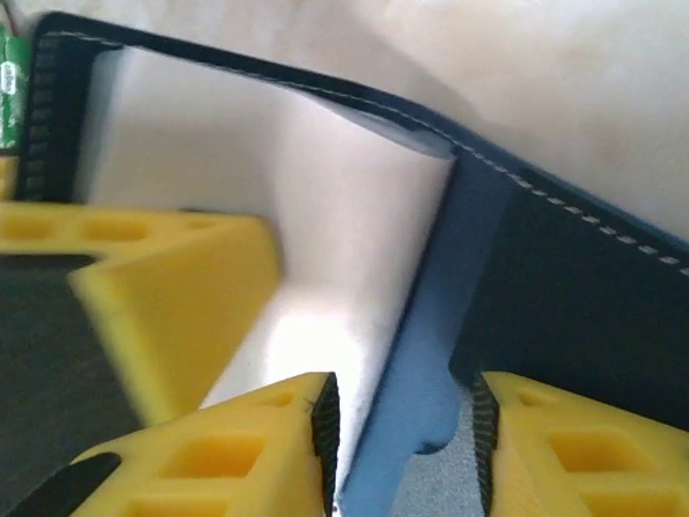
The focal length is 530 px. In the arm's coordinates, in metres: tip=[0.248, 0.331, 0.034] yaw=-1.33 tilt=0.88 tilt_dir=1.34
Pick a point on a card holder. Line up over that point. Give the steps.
Card holder: at (547, 286)
Spot straight below the gripper: (458, 377)
Error right in the image ≈ 0.019 m
Error up in the image ≈ 0.021 m
Image right, in the arm's axes = (cos(yaw), sin(yaw)) = (cos(-1.33), sin(-1.33)) = (0.238, -0.971)
Image up, in the arm's axes = (-sin(yaw), cos(yaw)) = (0.971, 0.238)
Move = error right × image right + error up × image up = 0.019 × (0.238, -0.971) + 0.021 × (0.971, 0.238) = (0.025, -0.013) m
Target = tip + move = (0.248, 0.331) + (0.025, -0.013) = (0.273, 0.318) m
Distance to move = √(0.025² + (-0.013)²) = 0.028 m
Lined up already (within 0.02 m)? 0.028 ≥ 0.02, so no
